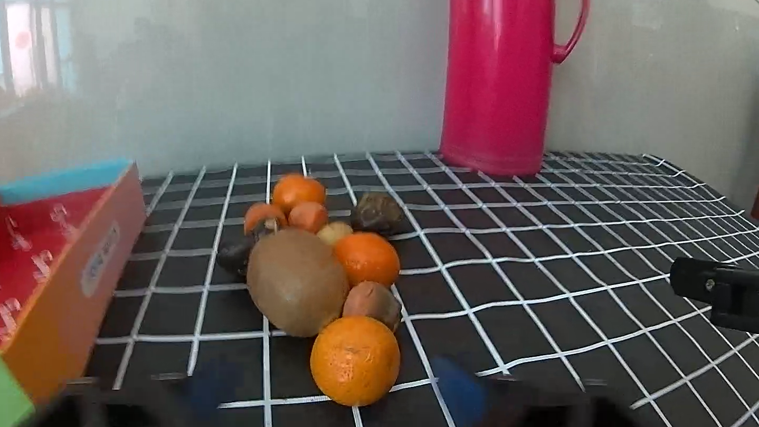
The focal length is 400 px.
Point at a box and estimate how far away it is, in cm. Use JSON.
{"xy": [15, 287], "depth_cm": 23.7}
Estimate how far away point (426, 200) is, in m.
0.359
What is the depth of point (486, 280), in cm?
25.0
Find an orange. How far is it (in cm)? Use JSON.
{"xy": [356, 358], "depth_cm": 15.3}
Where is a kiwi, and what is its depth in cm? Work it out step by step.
Location: (297, 282)
Opposite edges: (259, 309), (332, 253)
Apparent span = √((332 − 259)² + (309 − 253)²) = 92 px
Real span ≈ 4.7 cm
Distance = focal length × real span / apparent span = 400 × 4.7 / 92 = 20.4 cm
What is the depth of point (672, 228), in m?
0.318
